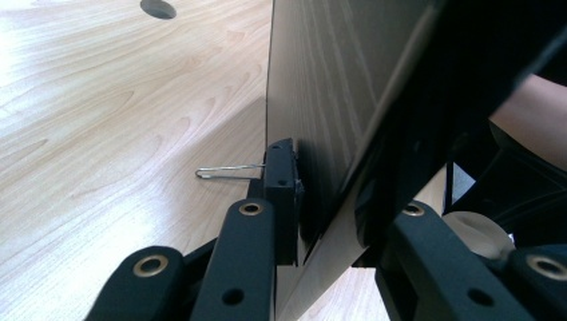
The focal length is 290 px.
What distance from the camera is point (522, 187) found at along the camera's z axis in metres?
0.46

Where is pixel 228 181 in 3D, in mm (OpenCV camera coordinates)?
(-58, 22, 305)

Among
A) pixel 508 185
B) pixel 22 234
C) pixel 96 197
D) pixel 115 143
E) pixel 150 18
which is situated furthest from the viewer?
pixel 508 185

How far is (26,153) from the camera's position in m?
0.24

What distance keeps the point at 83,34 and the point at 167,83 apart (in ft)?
0.36

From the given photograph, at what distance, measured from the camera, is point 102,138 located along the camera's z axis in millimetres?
274

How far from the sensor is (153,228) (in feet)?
0.81

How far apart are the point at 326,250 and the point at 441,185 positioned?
1.535ft

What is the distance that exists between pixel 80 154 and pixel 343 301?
281mm

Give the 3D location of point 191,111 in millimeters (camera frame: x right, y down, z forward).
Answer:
(-107, -57, 338)

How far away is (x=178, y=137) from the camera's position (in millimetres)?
311

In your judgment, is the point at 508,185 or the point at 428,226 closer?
the point at 428,226

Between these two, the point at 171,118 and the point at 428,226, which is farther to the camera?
the point at 171,118

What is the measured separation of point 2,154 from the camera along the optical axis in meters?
0.23

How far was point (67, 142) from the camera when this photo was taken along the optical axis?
25.9 cm

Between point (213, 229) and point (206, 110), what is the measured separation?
15.0cm

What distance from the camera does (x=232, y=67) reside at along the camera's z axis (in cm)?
41.3

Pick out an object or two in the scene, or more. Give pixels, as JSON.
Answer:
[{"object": "thin board", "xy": [333, 87]}]
